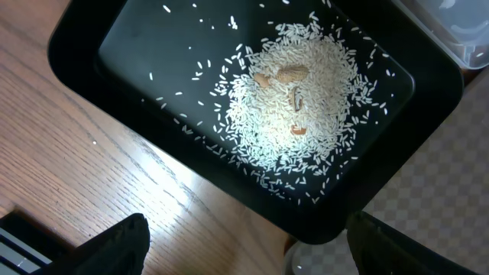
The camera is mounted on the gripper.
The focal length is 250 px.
quick check: the black tray at (315,224) left or right of the tool tip
right

